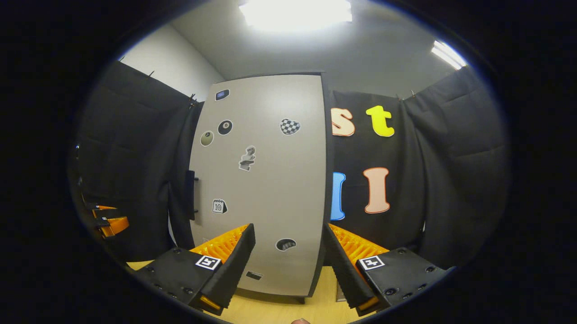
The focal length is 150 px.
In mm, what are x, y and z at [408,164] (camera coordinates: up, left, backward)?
(8, -676, -612)

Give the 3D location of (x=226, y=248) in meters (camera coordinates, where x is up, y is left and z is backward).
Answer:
(-0.080, 0.053, -0.095)

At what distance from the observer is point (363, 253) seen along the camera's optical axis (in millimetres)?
82

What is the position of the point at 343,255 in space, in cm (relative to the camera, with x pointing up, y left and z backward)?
(-7.8, -4.1, -8.3)

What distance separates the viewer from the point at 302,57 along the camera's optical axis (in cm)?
145.1

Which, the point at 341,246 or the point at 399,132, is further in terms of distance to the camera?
the point at 399,132

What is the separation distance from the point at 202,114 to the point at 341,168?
683 mm

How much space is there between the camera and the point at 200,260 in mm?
61

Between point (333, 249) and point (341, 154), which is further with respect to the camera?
point (341, 154)

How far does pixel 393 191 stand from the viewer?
626 mm

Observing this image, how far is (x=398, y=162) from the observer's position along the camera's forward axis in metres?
0.64

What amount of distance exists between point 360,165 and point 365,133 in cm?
21.3

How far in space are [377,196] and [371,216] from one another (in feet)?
0.41

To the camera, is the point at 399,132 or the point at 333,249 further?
the point at 399,132

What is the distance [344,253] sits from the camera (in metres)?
0.09

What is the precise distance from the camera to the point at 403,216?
0.57 meters

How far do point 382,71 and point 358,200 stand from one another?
206.1 cm

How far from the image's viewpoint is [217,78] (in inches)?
68.55

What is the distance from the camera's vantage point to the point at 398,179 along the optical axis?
0.63 metres

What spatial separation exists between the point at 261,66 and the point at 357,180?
2170 mm

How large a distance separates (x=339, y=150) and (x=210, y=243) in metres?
0.75
